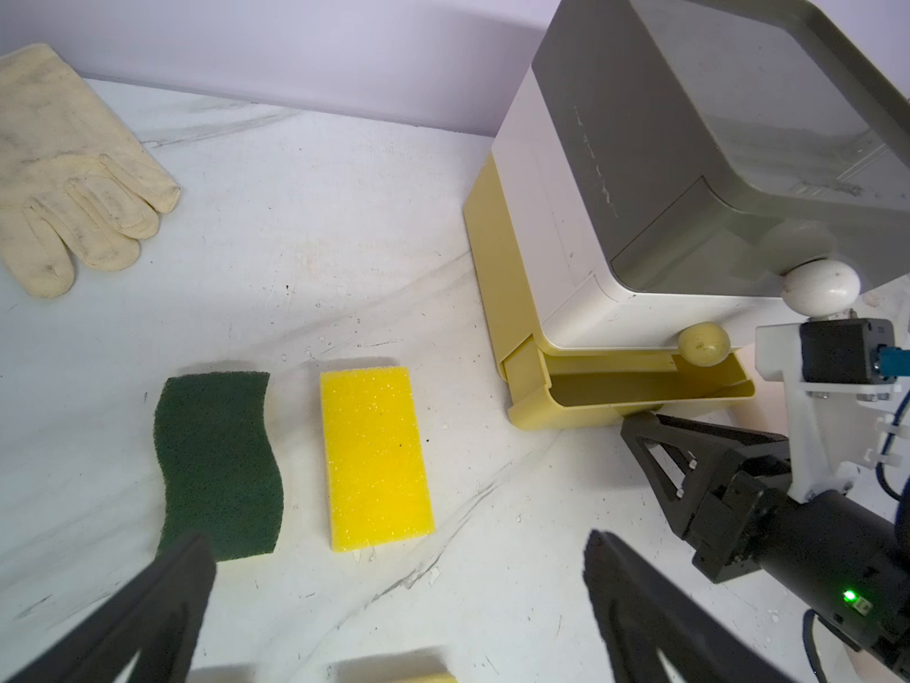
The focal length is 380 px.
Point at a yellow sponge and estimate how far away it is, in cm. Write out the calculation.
Position in the image: (380, 499)
Opposite edges: (327, 462), (421, 452)
Size in the image = √((421 - 327)² + (462 - 452)²) = 95 px
Physical size ≈ 6.7 cm
Distance = focal length × physical size / size in the image = 380 × 6.7 / 95 = 26.8 cm
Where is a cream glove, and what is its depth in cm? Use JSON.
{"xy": [20, 140], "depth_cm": 32.1}
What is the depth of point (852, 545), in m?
0.187
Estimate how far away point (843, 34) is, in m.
0.267
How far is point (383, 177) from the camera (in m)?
0.415
